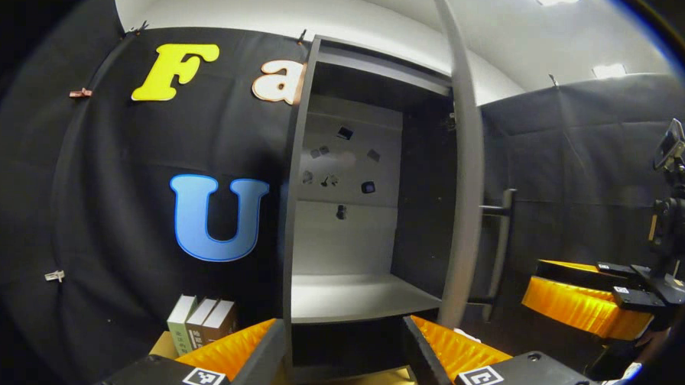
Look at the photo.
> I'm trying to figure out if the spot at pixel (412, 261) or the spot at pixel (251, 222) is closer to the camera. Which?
the spot at pixel (412, 261)
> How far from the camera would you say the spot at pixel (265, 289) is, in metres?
0.830 metres
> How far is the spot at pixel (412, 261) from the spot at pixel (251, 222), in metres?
0.575 metres
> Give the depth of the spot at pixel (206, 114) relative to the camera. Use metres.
0.781 metres
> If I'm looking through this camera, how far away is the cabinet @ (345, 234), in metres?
0.780 metres
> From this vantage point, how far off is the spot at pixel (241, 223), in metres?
0.817 metres
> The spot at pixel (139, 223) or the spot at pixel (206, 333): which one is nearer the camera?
the spot at pixel (206, 333)
